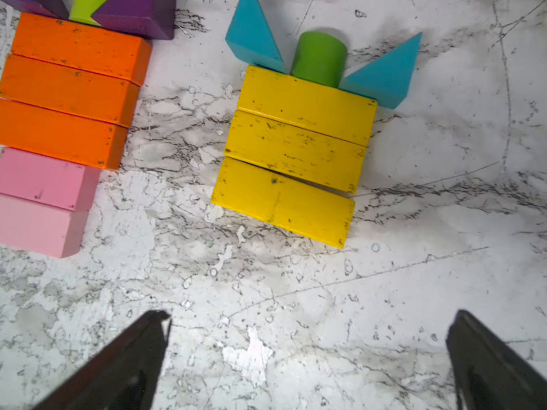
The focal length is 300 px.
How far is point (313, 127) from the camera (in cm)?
20.0
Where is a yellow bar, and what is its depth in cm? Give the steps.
Pixel: (302, 208)
Edge pixels: (217, 179), (349, 225)
Span in pixels = sqrt((349 - 217)^2 + (225 - 179)^2) = 140 px
Actual span: about 9.0 cm
Distance from the camera = focal length * actual span / span in pixels = 300 * 9.0 / 140 = 19.3 cm
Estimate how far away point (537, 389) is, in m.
0.065
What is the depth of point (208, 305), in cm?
20.8
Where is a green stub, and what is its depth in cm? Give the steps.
Pixel: (320, 51)
Edge pixels: (295, 51), (345, 64)
Span in pixels = sqrt((345 - 295)^2 + (64 - 51)^2) = 52 px
Actual span: about 3.5 cm
Distance from the camera = focal length * actual span / span in pixels = 300 * 3.5 / 52 = 20.2 cm
